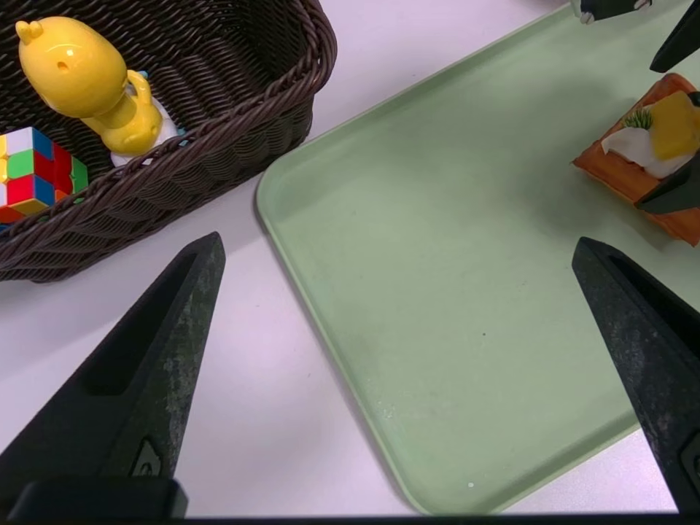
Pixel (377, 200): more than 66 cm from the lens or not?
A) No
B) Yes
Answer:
A
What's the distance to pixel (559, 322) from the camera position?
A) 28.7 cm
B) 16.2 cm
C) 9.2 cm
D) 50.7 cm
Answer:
A
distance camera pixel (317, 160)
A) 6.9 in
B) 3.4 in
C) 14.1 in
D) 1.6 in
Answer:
C
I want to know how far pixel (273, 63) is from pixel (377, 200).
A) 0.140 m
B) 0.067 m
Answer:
A
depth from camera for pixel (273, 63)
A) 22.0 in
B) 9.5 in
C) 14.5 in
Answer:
C
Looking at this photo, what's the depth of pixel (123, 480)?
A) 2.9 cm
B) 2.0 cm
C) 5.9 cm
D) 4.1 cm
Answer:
C
